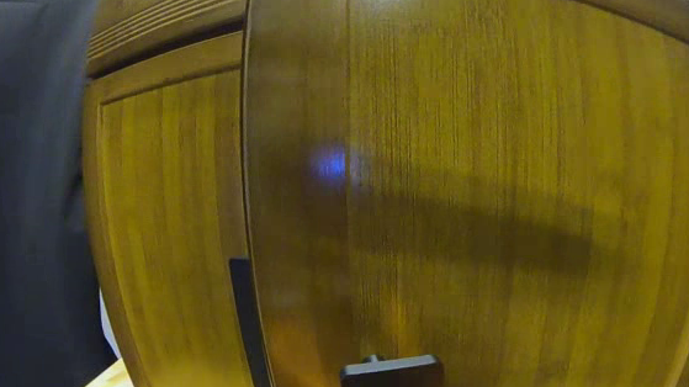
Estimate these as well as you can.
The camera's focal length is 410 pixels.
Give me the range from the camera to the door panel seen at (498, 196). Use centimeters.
Close to 12.0 cm.
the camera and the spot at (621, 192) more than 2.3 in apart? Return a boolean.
true
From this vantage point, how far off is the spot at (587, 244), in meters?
It's about 0.111 m away.
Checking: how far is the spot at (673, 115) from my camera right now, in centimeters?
About 9.6 cm from the camera.
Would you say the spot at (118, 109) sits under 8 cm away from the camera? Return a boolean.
false
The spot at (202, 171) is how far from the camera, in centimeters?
Roughly 16.6 cm from the viewpoint.
